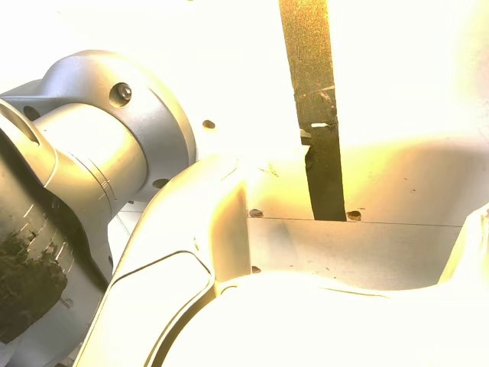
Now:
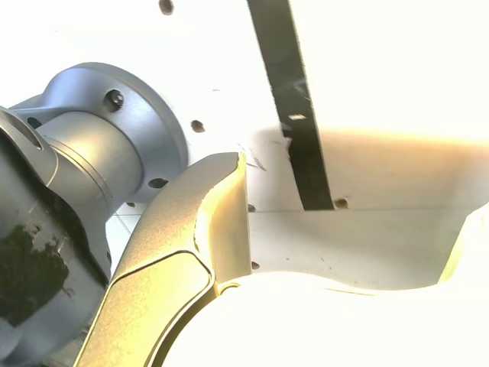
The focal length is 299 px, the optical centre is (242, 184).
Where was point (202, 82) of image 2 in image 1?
[218, 80]
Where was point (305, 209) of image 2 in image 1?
[315, 218]
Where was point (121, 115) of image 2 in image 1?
[128, 110]
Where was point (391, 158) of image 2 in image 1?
[413, 174]
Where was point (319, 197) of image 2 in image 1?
[332, 207]
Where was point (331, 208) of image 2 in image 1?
[344, 219]
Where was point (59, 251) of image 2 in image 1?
[57, 258]
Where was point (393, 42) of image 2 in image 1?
[433, 54]
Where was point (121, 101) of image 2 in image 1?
[129, 95]
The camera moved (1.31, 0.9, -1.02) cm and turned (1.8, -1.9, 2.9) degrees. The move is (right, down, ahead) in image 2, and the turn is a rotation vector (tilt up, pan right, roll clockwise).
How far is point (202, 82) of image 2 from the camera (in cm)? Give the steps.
Same point in image 1: (218, 80)
Lens distortion: small
Without the rotation = (218, 80) rotated by (-1.8, 1.9, -2.9) degrees = (223, 92)
Shift in x = 223 − 202 = 21 px
Pixels from centre = 223 − 242 = -19 px
Depth = (focal length × move right − pixels from centre × move ahead) / shift = (299 × 1.31 − (-19) × (-1.02)) / 21 = (391.69 − 19.38) / 21 = 372.31 / 21 = 17.7 cm
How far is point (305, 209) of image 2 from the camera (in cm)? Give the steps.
Same point in image 1: (315, 218)
Lens distortion: small
Without the rotation = (315, 218) rotated by (-1.8, 1.9, -2.9) degrees = (328, 224)
Shift in x = 328 − 305 = 23 px
Pixels from centre = 328 − 242 = 86 px
Depth = (focal length × move right − pixels from centre × move ahead) / shift = (299 × 1.31 − 86 × (-1.02)) / 23 = (391.69 − (-87.72)) / 23 = 479.41 / 23 = 20.8 cm
